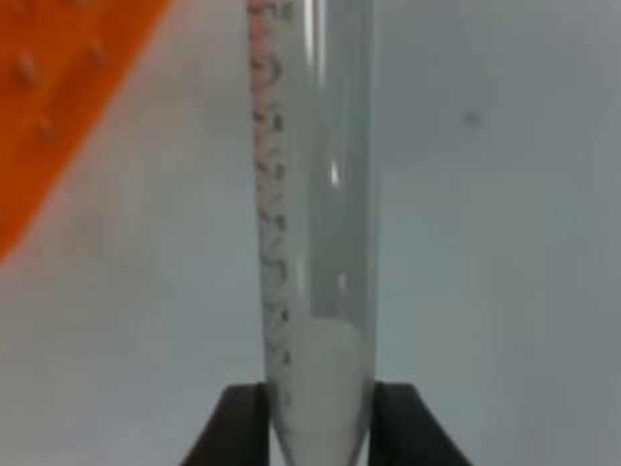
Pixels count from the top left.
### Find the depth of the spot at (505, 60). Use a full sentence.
The z-distance from the camera to the spot at (505, 60) is 13.0in.

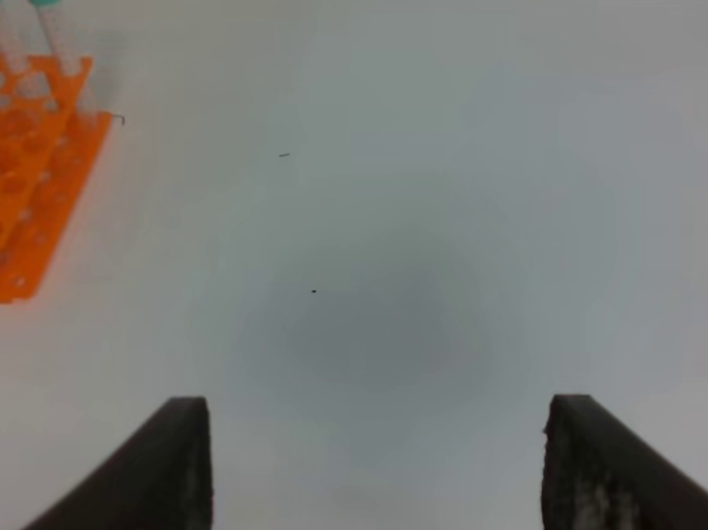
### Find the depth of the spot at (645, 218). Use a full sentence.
The z-distance from the camera to the spot at (645, 218) is 19.6in.

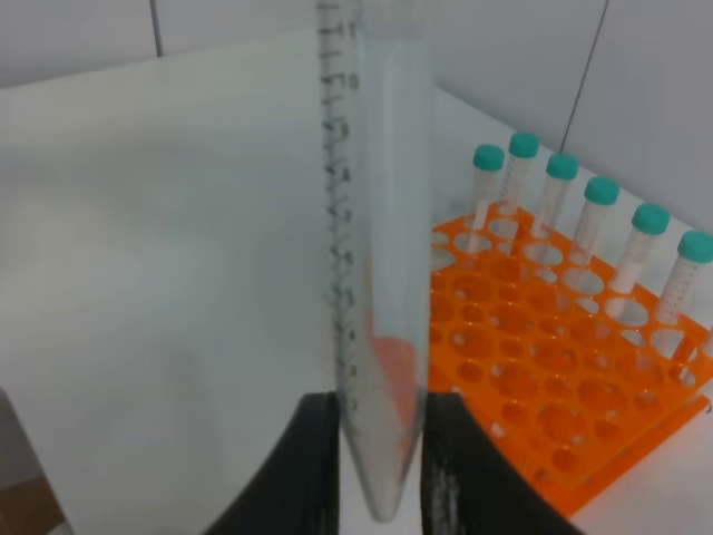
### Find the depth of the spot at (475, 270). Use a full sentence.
The z-distance from the camera to the spot at (475, 270) is 18.5in.

